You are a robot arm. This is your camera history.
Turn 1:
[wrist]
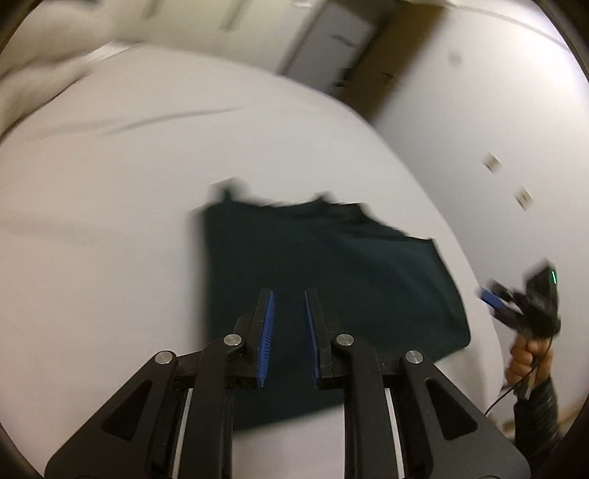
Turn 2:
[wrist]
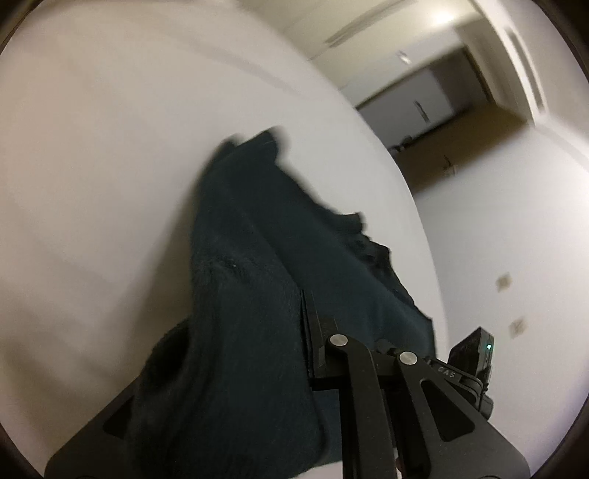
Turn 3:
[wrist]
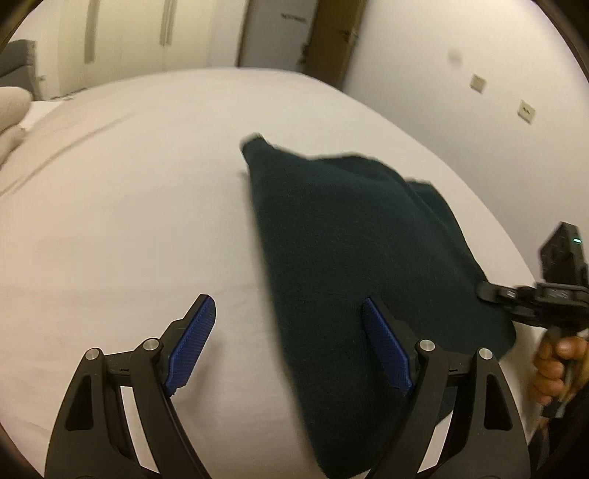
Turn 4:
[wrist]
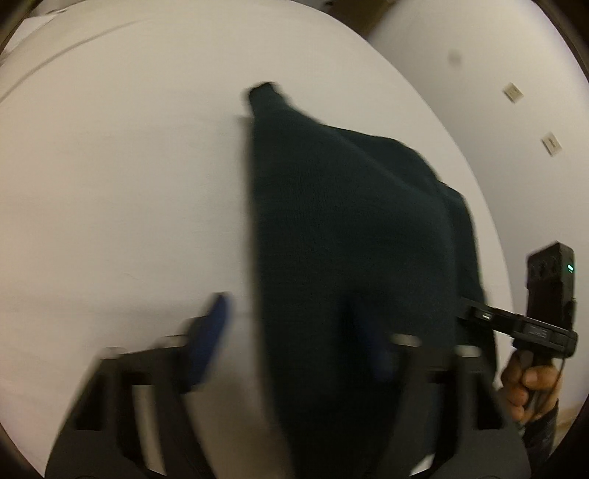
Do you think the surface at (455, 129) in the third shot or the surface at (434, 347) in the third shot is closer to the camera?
The surface at (434, 347) in the third shot is in front.
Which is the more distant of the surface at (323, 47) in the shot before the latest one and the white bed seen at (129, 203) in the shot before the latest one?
That's the surface at (323, 47) in the shot before the latest one.
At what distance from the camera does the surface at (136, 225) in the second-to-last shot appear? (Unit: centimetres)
Approximately 19.2 centimetres.
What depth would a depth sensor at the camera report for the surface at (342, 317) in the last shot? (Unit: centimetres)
It's roughly 12.2 centimetres from the lens.
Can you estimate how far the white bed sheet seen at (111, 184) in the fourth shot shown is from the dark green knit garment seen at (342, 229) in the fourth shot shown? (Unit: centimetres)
It comes to 16.6 centimetres.
